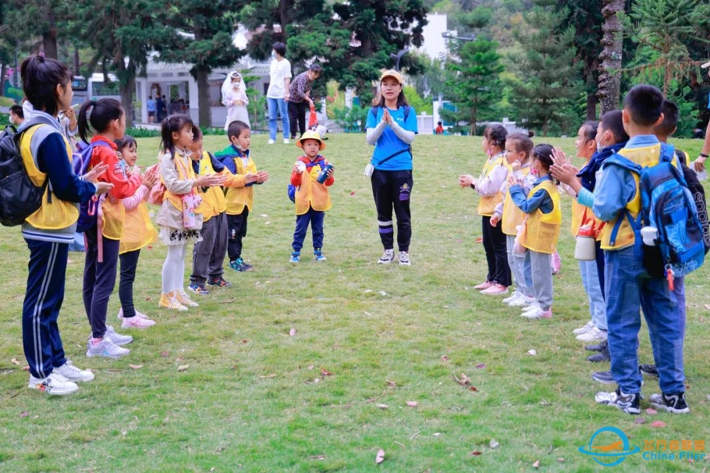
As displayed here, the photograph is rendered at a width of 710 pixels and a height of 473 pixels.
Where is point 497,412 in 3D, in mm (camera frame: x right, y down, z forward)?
(845, 1039, 4348)

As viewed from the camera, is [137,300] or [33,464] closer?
[33,464]

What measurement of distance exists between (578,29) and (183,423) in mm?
24751

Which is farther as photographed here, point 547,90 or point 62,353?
point 547,90

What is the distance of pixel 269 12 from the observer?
27109mm

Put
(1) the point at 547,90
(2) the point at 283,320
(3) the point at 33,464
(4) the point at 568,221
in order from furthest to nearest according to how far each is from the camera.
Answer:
(1) the point at 547,90 → (4) the point at 568,221 → (2) the point at 283,320 → (3) the point at 33,464

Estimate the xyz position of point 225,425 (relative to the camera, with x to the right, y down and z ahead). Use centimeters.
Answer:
(-74, 109, 423)

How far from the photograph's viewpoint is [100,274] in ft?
18.0

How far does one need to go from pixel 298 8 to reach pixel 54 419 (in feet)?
80.1

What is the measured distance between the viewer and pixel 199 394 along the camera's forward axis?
186 inches

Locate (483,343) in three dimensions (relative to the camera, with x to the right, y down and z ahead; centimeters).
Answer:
(99, 83, 567)

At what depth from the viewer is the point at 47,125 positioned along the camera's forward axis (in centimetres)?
449

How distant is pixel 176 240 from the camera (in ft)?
21.1

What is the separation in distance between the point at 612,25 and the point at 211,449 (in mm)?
9155

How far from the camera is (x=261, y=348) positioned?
5641 mm

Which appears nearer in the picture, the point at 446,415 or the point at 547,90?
the point at 446,415

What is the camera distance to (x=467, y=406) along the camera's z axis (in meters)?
4.45

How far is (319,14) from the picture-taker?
25.6 meters

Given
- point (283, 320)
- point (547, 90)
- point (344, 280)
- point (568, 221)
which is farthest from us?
point (547, 90)

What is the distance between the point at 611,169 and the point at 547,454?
1.60 metres

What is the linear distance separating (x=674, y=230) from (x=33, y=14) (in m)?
27.6

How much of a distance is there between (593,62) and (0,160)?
81.6ft

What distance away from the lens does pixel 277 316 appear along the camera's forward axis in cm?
648
